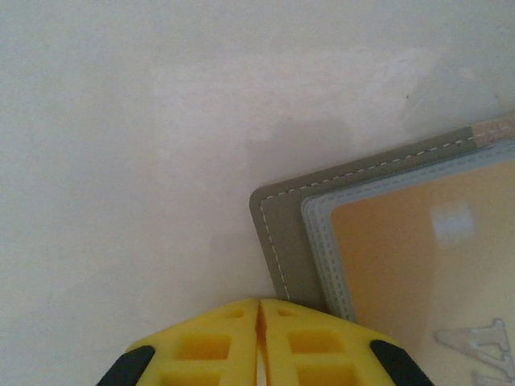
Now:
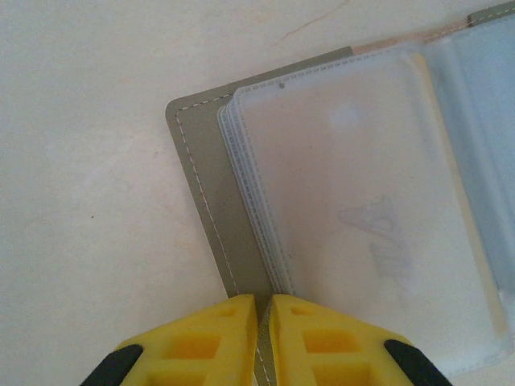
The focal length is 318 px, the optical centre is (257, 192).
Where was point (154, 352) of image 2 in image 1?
on the gripper
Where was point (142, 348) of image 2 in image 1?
on the gripper
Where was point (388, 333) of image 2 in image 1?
on the gripper
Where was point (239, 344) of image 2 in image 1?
on the gripper
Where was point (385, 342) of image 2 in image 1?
on the gripper
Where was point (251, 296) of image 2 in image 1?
on the gripper
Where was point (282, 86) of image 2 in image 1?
moved
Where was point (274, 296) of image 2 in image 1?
on the gripper
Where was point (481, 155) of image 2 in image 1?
out of view
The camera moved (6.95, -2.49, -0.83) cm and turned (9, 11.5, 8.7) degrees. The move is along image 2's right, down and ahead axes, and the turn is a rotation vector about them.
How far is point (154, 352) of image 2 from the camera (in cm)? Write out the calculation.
In image 1: it moves with the camera, so can't triangulate
Depth: about 6.1 cm
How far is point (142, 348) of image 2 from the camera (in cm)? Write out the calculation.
In image 1: it moves with the camera, so can't triangulate
Depth: about 6.2 cm
